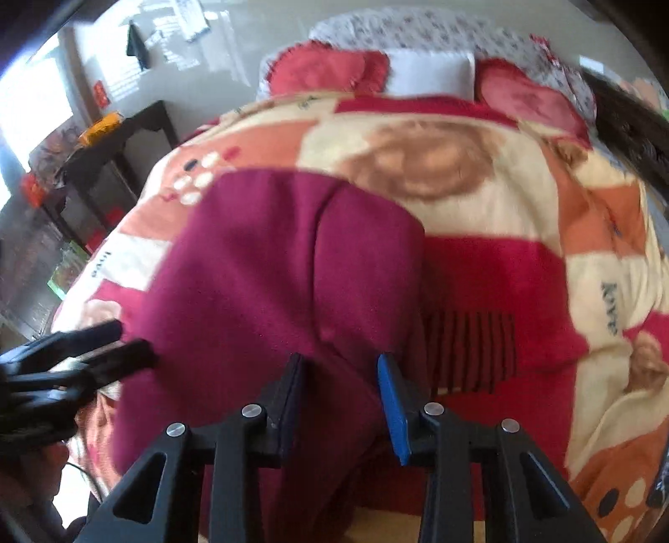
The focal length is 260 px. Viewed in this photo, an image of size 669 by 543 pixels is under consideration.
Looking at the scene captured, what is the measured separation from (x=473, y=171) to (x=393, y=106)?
218 millimetres

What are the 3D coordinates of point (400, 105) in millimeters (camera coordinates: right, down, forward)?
(104, -310, 326)

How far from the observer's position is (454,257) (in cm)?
19.2

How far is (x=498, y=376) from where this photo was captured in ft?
0.451

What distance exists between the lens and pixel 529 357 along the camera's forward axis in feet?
0.458

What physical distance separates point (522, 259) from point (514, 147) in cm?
18.5

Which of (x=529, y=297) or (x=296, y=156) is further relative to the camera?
(x=296, y=156)

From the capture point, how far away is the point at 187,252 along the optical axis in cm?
16.4

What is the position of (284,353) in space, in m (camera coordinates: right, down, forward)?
(-0.026, 0.029, 0.126)

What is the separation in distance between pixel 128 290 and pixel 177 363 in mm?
225

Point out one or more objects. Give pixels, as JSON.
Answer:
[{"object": "dark side table", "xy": [112, 155]}]

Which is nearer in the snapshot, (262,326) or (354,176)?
(262,326)

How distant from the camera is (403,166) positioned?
23.6cm

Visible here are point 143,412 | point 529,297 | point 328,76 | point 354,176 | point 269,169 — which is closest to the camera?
point 143,412

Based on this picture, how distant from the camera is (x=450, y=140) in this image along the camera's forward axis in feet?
0.750

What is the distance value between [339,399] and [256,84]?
1525 mm

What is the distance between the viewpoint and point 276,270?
149 millimetres

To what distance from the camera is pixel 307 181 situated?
18.2 centimetres
